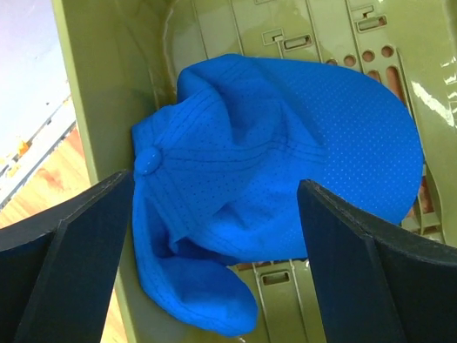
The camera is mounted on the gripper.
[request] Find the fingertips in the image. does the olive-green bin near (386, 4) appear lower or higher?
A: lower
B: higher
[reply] B
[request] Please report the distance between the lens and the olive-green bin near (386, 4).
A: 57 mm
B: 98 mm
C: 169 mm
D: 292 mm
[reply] D
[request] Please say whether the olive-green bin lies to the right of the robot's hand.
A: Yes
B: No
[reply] A
